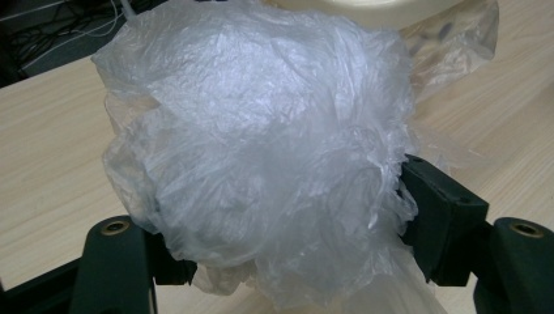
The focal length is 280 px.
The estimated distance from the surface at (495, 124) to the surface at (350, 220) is 29.5 cm.
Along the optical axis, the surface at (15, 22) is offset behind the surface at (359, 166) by 167.8 cm.
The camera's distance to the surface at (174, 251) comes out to 6.8 cm.
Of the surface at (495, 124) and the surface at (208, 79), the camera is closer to the surface at (208, 79).
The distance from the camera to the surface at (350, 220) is 7.3 cm.
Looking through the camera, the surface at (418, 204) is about 7.9 cm away.
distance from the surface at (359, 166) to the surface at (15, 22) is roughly 249.0 cm
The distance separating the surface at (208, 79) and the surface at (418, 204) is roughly 6.7 cm.
